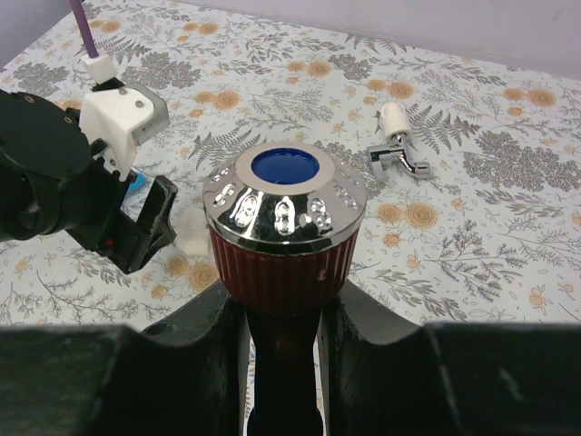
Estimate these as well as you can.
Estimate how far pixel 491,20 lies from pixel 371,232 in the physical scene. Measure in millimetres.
415 millimetres
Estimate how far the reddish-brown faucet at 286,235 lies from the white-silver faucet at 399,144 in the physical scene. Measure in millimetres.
453 millimetres
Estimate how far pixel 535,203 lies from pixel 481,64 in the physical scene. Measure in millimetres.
280 millimetres
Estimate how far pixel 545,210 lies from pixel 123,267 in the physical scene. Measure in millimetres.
502 millimetres
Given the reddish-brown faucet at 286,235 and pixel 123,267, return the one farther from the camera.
pixel 123,267
